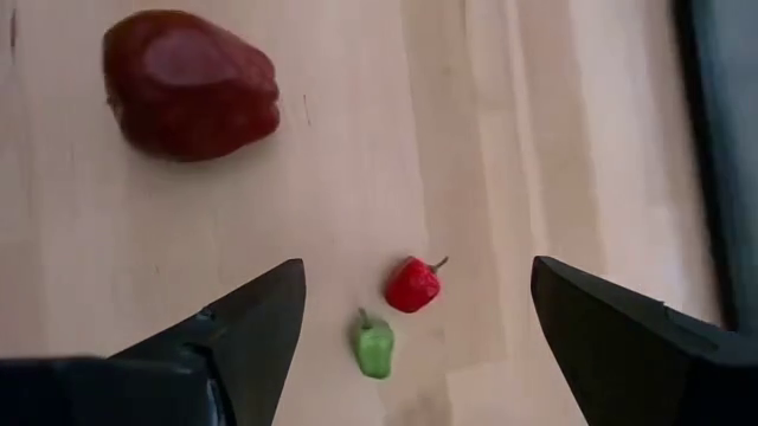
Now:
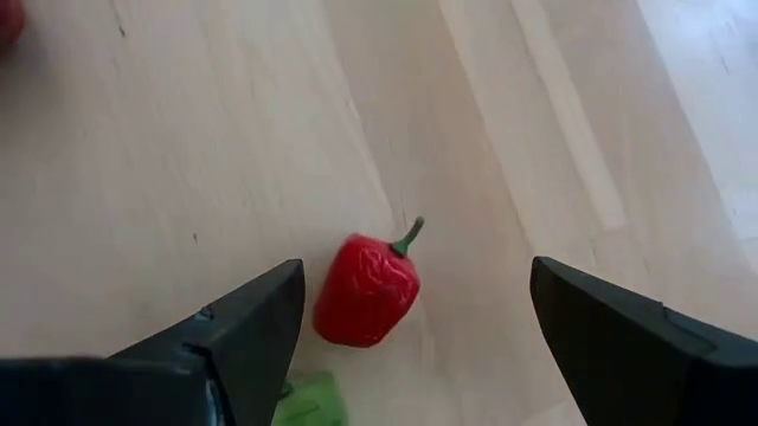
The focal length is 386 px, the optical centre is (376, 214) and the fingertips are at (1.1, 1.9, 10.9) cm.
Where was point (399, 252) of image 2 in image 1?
[433, 270]
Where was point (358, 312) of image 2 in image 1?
[408, 296]
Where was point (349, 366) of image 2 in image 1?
[396, 320]
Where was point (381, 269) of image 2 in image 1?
[425, 278]
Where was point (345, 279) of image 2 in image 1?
[405, 279]
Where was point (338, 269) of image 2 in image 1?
[403, 274]
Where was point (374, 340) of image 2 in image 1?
[413, 310]
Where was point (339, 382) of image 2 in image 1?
[391, 327]
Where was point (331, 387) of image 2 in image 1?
[391, 328]
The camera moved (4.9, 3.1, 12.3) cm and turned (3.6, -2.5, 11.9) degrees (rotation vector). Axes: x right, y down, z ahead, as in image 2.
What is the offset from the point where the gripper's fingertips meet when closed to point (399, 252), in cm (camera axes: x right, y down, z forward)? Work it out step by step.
In image 1: (433, 270)
Lens distortion: small
Without the rotation = (433, 270) rotated by (-3.6, 2.5, -11.9) degrees = (464, 280)
Shift in x = 464 - 399 = 65 px
Pixels from centre = 464 - 376 = 88 px
Depth = (focal length * move right - pixels from centre * move ahead) / shift = (386 * 4.9 - 88 * 12.3) / 65 = (1891.4 - 1082.4) / 65 = 809 / 65 = 12.4 cm
Right of the camera = (x - centre x) * depth / focal length = (399 - 376) * 12.4 / 386 = 0.7 cm
Down from the camera = (y - centre y) * depth / focal length = (252 - 214) * 12.4 / 386 = 1.2 cm
Offset = (right, down, depth) - fingertips = (0.7, 1.2, 12.4) - (1.1, 1.9, 10.9) = (-0.4, -0.7, 1.5) cm
Between the fingers? no
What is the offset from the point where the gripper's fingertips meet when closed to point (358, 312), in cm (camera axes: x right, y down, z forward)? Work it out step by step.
In image 1: (408, 296)
Lens distortion: small
Without the rotation = (408, 296) rotated by (-3.6, 2.5, -11.9) degrees = (445, 312)
Shift in x = 445 - 358 = 87 px
Pixels from centre = 445 - 376 = 69 px
Depth = (focal length * move right - pixels from centre * move ahead) / shift = (386 * 4.9 - 69 * 12.3) / 87 = (1891.4 - 848.7) / 87 = 1042.7 / 87 = 12.0 cm
Right of the camera = (x - centre x) * depth / focal length = (358 - 376) * 12.0 / 386 = -0.6 cm
Down from the camera = (y - centre y) * depth / focal length = (312 - 214) * 12.0 / 386 = 3.0 cm
Offset = (right, down, depth) - fingertips = (-0.6, 3.0, 12.0) - (1.1, 1.9, 10.9) = (-1.7, 1.1, 1.1) cm
Between the fingers? maybe
